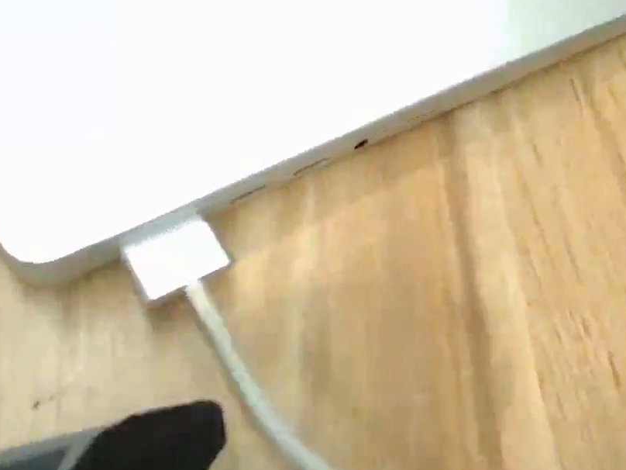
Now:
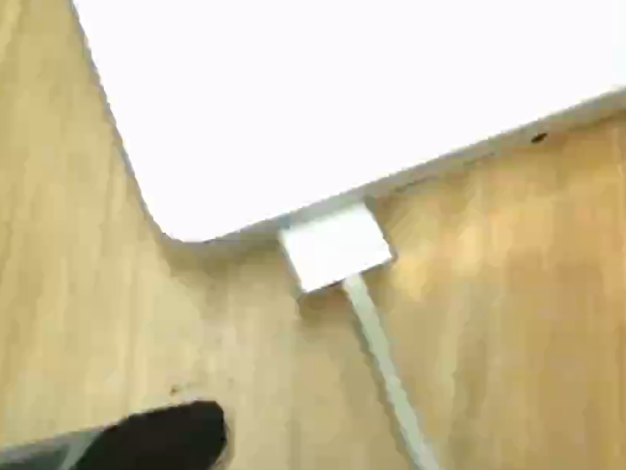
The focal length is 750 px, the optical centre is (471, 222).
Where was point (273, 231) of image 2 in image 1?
[116, 247]
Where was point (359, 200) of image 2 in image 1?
[196, 212]
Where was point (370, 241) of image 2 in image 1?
[208, 249]
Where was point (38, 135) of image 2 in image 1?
out of view
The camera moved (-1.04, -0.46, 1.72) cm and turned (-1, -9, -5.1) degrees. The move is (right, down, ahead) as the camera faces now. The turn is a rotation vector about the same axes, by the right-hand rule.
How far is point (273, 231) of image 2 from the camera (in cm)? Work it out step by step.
Same point in image 1: (116, 247)
Lens distortion: too large to triangulate
Depth: about 13.1 cm
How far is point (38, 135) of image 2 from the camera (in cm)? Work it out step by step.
Same point in image 1: out of view, so can't triangulate
Depth: about 13.8 cm
